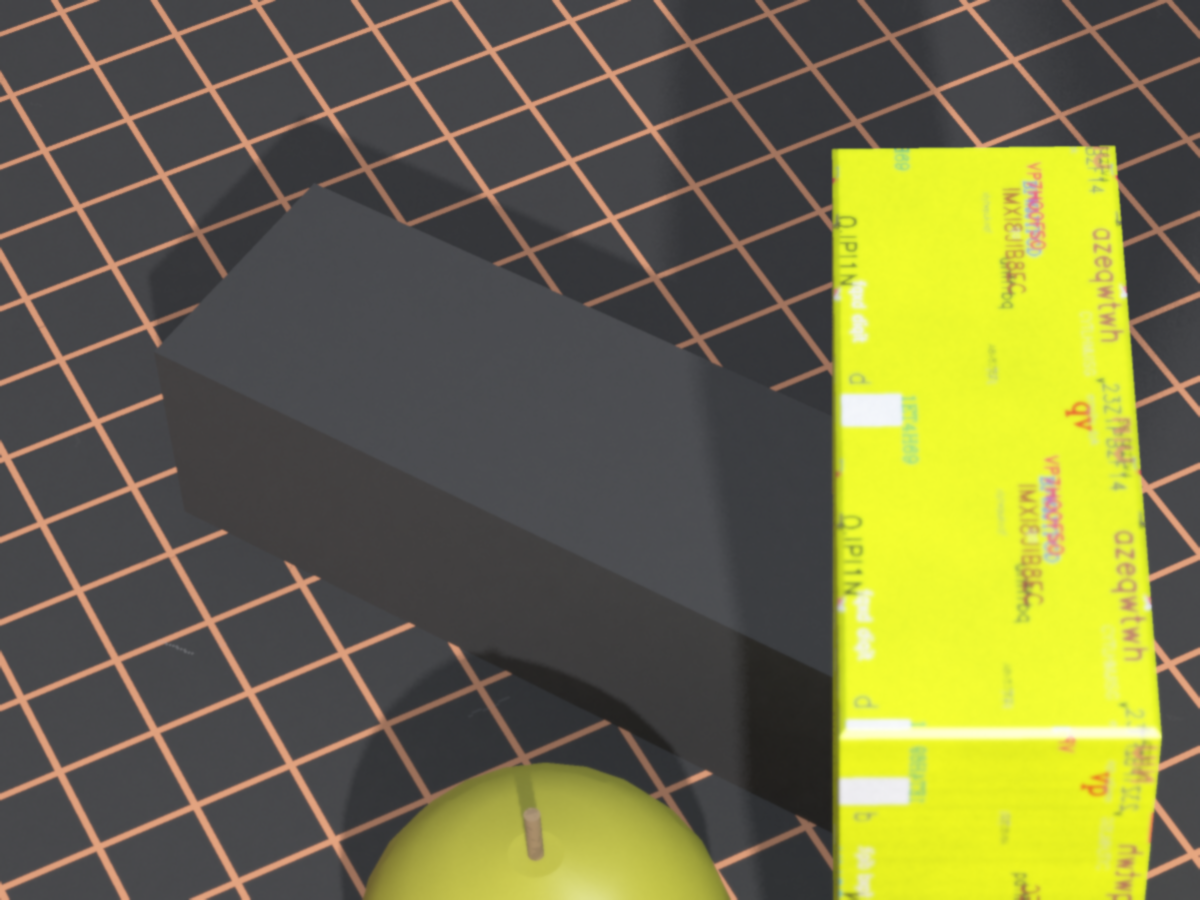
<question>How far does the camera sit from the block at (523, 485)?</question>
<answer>66.0 cm</answer>
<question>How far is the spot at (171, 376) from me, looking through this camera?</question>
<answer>68.6 cm</answer>
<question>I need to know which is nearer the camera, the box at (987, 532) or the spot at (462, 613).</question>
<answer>the box at (987, 532)</answer>
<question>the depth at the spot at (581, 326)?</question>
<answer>68.3 cm</answer>
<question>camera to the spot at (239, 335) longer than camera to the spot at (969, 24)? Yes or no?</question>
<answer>no</answer>
